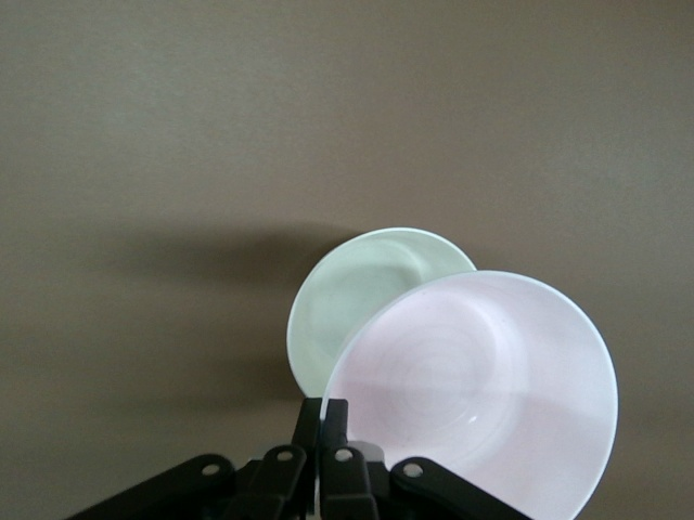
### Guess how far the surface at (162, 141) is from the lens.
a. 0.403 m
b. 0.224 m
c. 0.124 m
b.

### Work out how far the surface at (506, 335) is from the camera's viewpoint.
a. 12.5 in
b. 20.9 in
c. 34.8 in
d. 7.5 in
d.

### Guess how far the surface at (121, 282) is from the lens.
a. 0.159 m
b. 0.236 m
b.

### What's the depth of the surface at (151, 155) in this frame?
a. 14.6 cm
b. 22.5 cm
b.

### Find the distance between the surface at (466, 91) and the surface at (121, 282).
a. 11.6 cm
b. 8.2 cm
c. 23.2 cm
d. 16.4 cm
c.

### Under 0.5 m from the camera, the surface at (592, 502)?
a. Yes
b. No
a.

